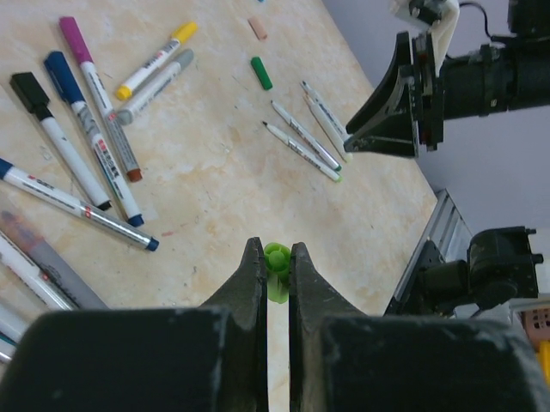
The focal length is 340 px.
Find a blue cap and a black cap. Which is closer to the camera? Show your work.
Blue cap: at (56, 64), depth ≈ 23.9 cm
Black cap: at (23, 83), depth ≈ 21.7 cm
Compare the depths: 21.7 < 23.9
Closer: black cap
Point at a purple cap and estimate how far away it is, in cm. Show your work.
Position in the image: (67, 23)
Edges: (65, 17), (84, 61)
Size in pixels = √((84 − 65)² + (61 − 17)²) = 48 px
Physical size ≈ 3.7 cm
Depth = focal length × physical size ÷ size in pixels = 340 × 3.7 ÷ 48 = 26.2 cm
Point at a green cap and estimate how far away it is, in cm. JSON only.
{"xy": [276, 252], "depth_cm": 12.6}
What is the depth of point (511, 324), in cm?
70.5
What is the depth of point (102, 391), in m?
0.030
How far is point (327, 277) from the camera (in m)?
0.373
